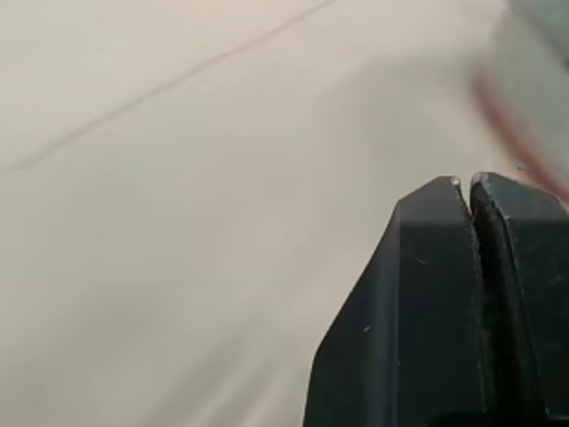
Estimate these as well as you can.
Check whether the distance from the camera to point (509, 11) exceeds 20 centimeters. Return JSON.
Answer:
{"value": true}
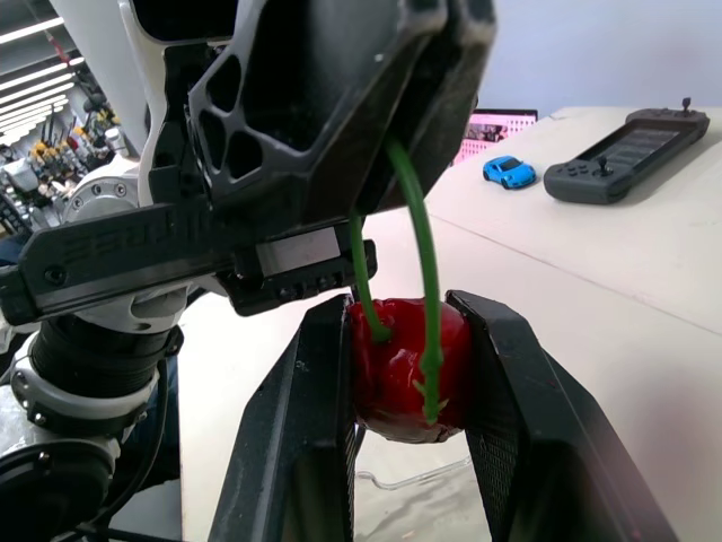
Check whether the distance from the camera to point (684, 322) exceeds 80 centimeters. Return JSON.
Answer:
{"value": false}
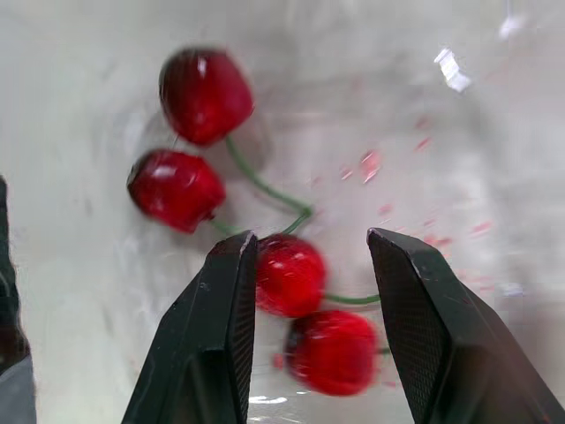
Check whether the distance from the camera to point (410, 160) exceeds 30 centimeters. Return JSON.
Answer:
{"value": false}
